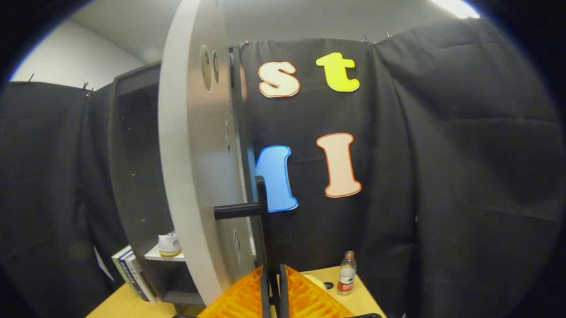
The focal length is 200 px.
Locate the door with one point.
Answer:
[192,143]

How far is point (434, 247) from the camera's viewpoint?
1.866ft

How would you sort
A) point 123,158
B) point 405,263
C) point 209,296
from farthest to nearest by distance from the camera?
point 405,263
point 123,158
point 209,296

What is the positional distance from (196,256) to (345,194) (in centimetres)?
77.5

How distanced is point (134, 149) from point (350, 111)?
2.721ft

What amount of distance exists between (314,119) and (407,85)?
467 mm

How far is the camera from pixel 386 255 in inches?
29.58

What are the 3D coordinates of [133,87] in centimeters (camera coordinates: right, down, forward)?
(-42.9, -26.7, 43.8)

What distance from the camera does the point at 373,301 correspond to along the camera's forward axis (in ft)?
1.497

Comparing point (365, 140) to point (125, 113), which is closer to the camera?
point (125, 113)

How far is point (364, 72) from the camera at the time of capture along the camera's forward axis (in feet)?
2.701

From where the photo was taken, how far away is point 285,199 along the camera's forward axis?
793 mm

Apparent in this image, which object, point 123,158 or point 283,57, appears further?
point 283,57

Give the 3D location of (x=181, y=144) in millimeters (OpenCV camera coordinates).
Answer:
(-50, -10, 91)

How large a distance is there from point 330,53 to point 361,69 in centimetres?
16.8

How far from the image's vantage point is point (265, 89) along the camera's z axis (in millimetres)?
810

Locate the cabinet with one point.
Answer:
(137, 143)

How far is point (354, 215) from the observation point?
792 millimetres

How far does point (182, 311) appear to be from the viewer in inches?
17.11
